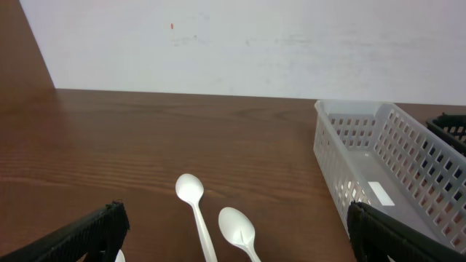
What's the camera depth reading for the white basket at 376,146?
It's roughly 40.1 centimetres from the lens.
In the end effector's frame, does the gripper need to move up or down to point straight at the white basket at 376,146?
The gripper should go down.
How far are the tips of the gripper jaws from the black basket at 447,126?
39.8 centimetres away.
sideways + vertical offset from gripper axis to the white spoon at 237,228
Move 0.3 centimetres right and 15.2 centimetres down.
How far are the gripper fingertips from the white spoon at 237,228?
Approximately 19.9 centimetres.
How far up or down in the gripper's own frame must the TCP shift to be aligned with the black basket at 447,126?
You'd move 7.1 centimetres down.
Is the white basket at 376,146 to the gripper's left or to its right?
Confirmed: right.
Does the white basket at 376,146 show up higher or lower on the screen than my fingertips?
The white basket at 376,146 is higher in the 2D image.
